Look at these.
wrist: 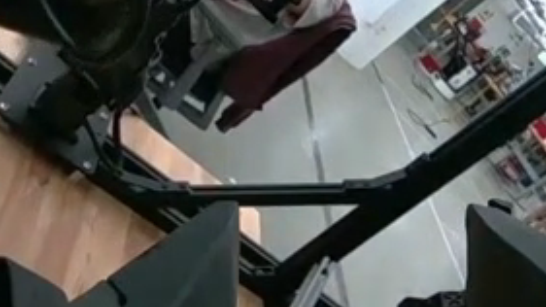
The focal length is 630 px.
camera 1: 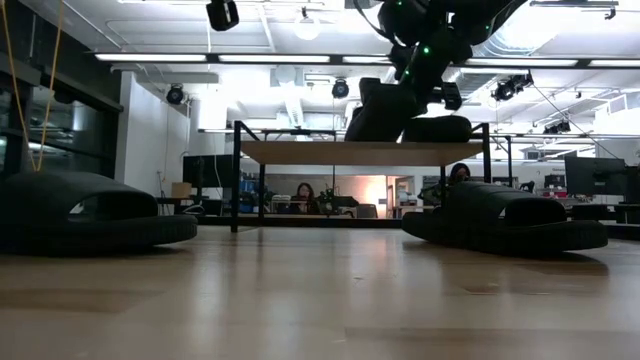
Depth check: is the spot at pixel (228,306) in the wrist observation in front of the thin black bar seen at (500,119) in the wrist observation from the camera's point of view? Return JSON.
{"result": true}

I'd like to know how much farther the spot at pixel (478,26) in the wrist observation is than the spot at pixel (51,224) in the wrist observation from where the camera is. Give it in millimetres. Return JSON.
{"result_mm": 4753}

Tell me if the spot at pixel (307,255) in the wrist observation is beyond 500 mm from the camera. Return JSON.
{"result": true}

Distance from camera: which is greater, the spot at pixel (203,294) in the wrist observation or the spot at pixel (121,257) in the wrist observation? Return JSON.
{"result": "spot at pixel (121,257) in the wrist observation"}

